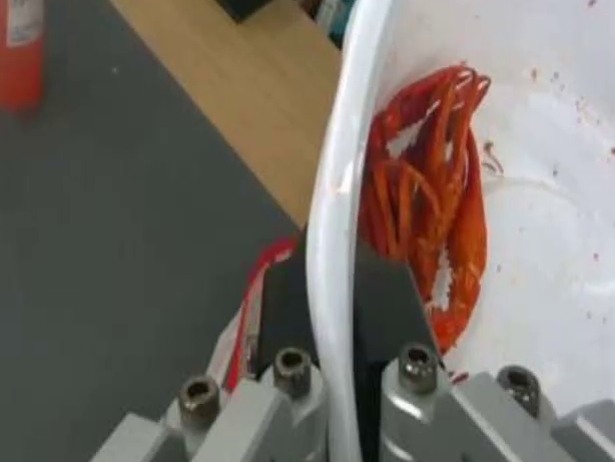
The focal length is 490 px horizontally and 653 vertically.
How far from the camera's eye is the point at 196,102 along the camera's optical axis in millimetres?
585

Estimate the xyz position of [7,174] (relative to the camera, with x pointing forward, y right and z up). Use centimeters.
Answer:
(45.6, -29.0, 4.0)

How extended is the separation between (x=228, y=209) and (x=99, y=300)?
15.7 centimetres

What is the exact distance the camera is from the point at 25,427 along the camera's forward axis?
1.256ft

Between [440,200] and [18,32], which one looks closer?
[440,200]

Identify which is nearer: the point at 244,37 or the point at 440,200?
the point at 440,200

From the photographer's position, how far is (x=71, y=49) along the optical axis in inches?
21.29

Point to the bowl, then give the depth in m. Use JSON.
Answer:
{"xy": [609, 94], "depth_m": 0.195}

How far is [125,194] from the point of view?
0.50 meters

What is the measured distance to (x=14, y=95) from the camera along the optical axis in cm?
47.4

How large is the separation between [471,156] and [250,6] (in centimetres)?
55.3

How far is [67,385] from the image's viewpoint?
407mm

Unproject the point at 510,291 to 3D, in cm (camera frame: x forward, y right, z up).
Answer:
(19.6, 8.0, -1.8)

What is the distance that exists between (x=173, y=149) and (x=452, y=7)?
0.43 m

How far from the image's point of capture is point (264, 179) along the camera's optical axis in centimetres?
57.9

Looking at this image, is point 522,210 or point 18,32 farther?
point 18,32

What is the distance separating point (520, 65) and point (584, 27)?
0.03 meters

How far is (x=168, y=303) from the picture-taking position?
0.47 metres
